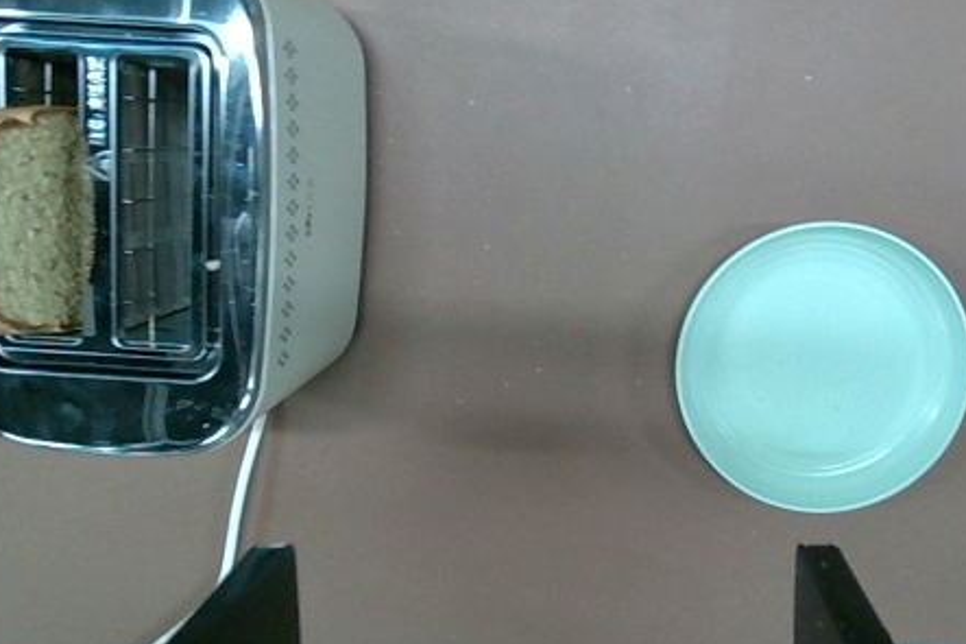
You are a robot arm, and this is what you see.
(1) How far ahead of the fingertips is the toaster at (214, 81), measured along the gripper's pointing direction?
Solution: 0.234 meters
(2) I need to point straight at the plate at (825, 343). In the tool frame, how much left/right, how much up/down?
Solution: 0.162 meters right, 0.043 meters down
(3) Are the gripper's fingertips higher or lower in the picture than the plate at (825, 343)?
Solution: lower
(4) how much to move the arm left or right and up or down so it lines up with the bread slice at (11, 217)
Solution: 0.252 meters left, 0.055 meters up
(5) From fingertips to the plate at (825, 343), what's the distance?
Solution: 0.445 meters
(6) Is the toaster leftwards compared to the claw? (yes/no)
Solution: yes
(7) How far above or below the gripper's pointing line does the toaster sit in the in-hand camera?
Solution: 0.116 meters up
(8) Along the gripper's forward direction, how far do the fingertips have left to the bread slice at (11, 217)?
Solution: 0.212 meters
